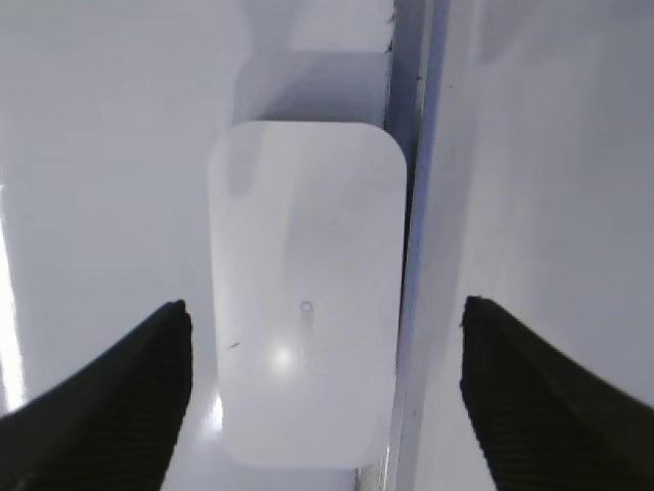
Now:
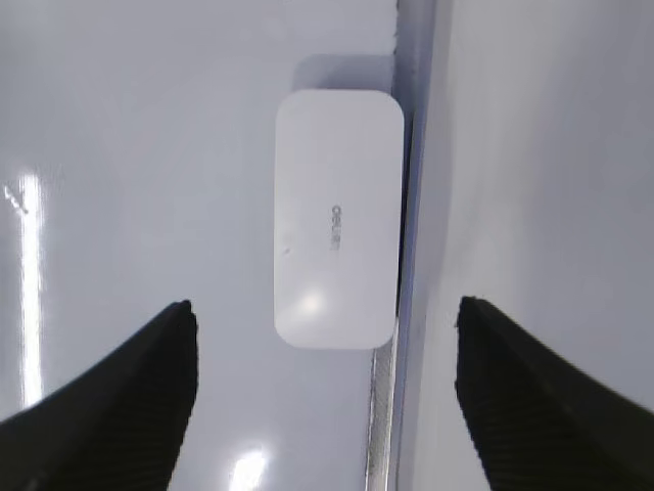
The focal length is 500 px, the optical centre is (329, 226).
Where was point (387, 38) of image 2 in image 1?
[380, 25]
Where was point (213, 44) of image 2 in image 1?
[109, 35]
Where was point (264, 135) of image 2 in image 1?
[199, 171]
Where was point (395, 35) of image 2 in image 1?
[392, 20]
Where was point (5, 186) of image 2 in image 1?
out of view
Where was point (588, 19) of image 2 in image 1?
out of view
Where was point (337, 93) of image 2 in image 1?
[305, 129]
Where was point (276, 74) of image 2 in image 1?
[212, 81]
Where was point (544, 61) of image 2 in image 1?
[607, 61]
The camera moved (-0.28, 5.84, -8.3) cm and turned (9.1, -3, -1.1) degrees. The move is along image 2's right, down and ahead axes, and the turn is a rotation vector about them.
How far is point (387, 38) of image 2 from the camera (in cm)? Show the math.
Match in image 1: (380, 25)
Lens distortion: small
With the camera's turn undone = (380, 25) rotated by (-9.1, 3, 1.1) degrees = (406, 113)
Disparity in y = 113 - 38 = 75 px
Pixels from centre = 113 - 226 = -113 px
Depth = (focal length × move down - pixels from centre × move ahead) / disparity = (500 × 5.84 - (-113) × (-8.3)) / 75 = (2920 - 937.9) / 75 = 1982.1 / 75 = 26.4 cm
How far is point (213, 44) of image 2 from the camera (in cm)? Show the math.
Match in image 1: (109, 35)
Lens distortion: small
With the camera's turn undone = (109, 35) rotated by (-9.1, 3, 1.1) degrees = (151, 121)
Disparity in y = 121 - 44 = 77 px
Pixels from centre = 121 - 226 = -105 px
Depth = (focal length × move down - pixels from centre × move ahead) / disparity = (500 × 5.84 - (-105) × (-8.3)) / 77 = (2920 - 871.5) / 77 = 2048.5 / 77 = 26.6 cm
